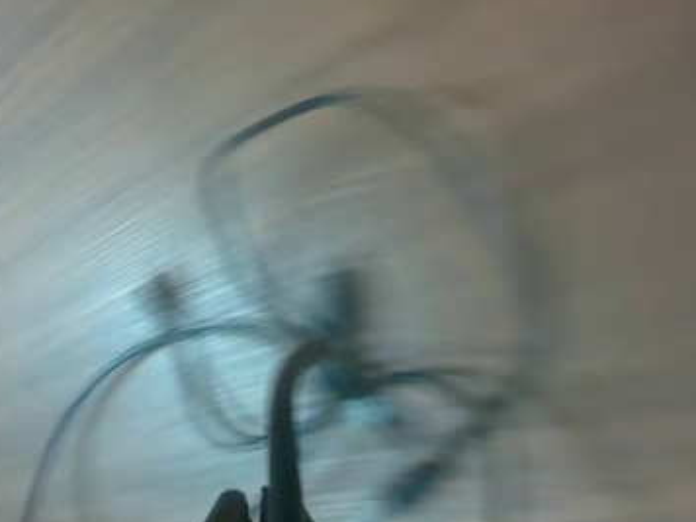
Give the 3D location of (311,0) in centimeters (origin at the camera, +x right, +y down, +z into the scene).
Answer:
(-1.4, -9.8, 24.2)

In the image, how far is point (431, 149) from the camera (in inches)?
8.70

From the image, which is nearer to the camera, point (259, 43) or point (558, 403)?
point (558, 403)

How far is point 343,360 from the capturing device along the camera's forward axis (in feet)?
0.77

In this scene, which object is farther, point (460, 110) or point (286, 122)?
point (286, 122)

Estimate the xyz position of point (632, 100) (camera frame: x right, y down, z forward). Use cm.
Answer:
(8.0, -4.6, 19.5)

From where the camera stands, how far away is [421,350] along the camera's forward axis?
221 millimetres

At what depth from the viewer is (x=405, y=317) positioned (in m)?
0.22

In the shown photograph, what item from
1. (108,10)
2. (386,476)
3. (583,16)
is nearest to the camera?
(583,16)

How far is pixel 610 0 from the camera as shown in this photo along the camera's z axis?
0.648 ft

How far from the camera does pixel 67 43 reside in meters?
0.30

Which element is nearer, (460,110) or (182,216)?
(460,110)

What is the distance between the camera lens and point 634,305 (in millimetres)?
193

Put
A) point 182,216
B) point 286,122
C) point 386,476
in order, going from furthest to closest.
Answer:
point 182,216
point 286,122
point 386,476

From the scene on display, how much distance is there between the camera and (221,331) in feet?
0.85

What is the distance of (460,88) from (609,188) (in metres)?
0.06

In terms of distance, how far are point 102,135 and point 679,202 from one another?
237 millimetres

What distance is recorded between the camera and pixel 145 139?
281mm

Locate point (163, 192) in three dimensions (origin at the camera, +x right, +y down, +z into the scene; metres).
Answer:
(-0.082, -0.030, 0.275)

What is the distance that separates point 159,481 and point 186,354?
62 mm

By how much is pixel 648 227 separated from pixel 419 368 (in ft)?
0.27

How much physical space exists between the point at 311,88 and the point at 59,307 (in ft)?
0.57

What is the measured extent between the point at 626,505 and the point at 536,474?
0.083ft
